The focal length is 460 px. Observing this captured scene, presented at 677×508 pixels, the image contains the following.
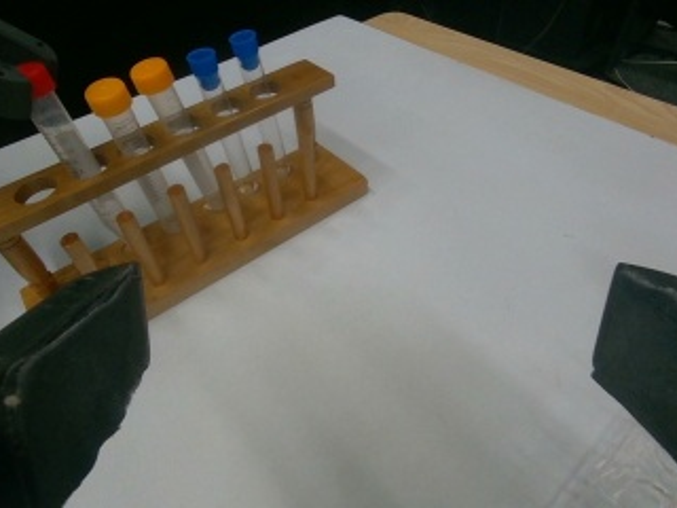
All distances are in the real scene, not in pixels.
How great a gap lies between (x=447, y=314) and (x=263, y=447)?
0.128m

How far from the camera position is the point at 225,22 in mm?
1126

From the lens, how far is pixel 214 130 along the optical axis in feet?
0.901

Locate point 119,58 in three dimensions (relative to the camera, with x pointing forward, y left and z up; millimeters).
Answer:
(951, 463, 414)

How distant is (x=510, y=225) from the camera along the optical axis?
0.323m

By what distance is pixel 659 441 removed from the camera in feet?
0.252

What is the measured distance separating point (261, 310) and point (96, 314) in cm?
22.3

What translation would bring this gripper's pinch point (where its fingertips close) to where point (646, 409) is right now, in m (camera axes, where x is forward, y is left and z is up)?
(-0.034, -0.047, -0.020)

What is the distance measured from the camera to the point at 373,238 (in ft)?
1.058

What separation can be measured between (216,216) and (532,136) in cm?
26.9

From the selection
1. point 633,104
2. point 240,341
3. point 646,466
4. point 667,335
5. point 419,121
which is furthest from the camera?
point 633,104

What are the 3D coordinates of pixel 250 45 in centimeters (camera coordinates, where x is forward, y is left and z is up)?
(27.3, 5.3, 12.5)

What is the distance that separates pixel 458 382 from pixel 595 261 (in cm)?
12.9

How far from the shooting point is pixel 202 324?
0.280m

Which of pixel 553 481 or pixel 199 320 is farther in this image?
pixel 199 320

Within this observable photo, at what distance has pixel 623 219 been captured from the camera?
1.055 feet

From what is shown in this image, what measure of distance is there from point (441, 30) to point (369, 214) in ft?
1.230

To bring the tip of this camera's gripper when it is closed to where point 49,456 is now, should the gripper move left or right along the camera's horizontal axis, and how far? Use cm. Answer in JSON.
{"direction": "left", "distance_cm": 4.0}

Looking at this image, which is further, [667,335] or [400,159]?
[400,159]

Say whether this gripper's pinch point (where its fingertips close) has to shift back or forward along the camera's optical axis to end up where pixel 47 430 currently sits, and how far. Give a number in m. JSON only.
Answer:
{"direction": "back", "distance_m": 0.059}

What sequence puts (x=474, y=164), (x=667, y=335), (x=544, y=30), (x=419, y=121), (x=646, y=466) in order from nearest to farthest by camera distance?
1. (x=667, y=335)
2. (x=646, y=466)
3. (x=474, y=164)
4. (x=419, y=121)
5. (x=544, y=30)

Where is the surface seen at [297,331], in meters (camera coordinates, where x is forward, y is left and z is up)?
(0.273, 0.025, -0.046)

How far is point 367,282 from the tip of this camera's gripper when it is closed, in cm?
18.4

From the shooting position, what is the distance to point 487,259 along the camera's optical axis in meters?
0.304

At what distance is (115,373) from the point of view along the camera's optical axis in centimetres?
6.9

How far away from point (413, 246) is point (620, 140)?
0.211 meters

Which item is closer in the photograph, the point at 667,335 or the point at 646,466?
the point at 667,335
